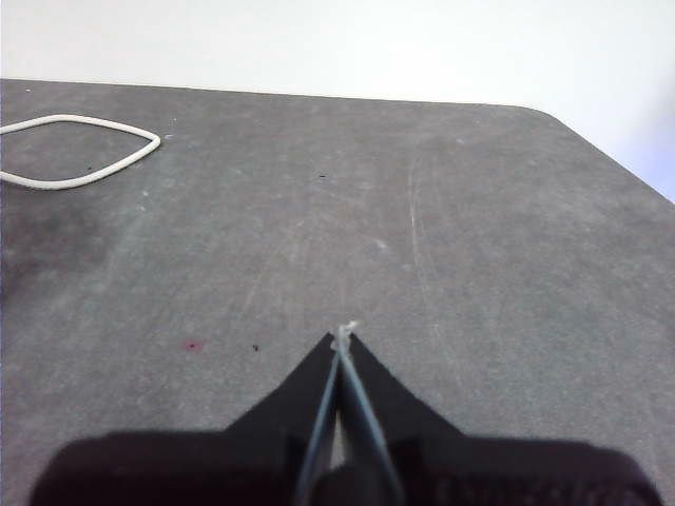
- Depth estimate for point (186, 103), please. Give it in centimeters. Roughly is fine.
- 64 cm
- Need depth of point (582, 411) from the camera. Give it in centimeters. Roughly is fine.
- 27 cm
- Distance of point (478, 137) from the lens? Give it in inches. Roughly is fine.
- 25 in
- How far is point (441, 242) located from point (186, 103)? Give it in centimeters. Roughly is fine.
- 42 cm
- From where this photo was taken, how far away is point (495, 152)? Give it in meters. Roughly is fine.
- 0.59 m
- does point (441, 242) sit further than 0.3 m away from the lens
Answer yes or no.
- Yes
